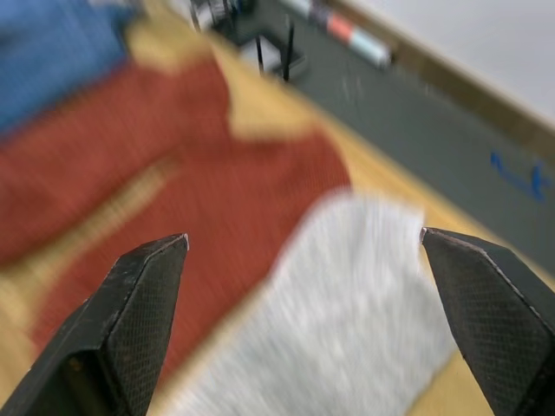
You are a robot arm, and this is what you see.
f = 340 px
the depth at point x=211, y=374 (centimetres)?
15.4 cm
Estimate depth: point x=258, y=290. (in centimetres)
16.8 cm
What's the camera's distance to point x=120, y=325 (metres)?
0.062 m
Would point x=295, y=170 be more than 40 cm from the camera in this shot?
No
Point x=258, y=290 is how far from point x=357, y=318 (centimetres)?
5.0 cm
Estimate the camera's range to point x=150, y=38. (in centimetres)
24.1 cm
